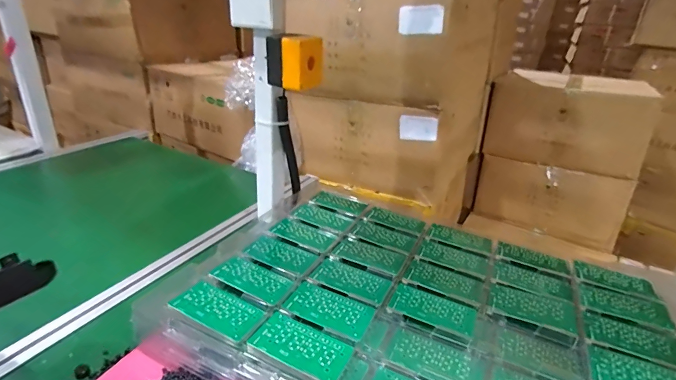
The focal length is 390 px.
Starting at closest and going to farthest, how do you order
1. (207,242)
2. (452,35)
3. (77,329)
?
(77,329), (207,242), (452,35)

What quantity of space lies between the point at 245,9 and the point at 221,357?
50.7cm

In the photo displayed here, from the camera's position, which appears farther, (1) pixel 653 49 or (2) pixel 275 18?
(1) pixel 653 49

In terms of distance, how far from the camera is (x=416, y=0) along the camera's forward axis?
898mm

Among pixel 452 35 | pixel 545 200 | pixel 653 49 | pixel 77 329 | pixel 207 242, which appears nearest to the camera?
pixel 77 329

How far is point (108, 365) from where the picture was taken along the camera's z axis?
0.465m

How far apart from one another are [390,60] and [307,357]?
0.775m

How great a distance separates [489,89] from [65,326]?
1391 millimetres

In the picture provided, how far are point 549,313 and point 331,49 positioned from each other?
815 millimetres

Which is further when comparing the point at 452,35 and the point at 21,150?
the point at 21,150

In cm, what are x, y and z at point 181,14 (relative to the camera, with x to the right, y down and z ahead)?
(-58.7, -65.7, 146.3)

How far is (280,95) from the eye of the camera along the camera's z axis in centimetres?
66.9

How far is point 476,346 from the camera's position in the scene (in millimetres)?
461

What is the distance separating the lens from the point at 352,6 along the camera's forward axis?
0.972 meters

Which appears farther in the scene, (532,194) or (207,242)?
(532,194)

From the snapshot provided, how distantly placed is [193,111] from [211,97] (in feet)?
0.365

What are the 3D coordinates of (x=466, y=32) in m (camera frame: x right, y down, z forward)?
(0.328, -0.402, 0.998)

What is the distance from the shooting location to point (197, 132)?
4.546 ft

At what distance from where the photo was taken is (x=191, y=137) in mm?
1467

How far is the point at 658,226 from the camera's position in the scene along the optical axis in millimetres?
1915

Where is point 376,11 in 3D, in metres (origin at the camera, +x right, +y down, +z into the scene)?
(0.093, -0.433, 0.948)

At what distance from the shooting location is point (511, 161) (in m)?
1.514

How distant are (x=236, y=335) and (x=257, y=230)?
0.234m
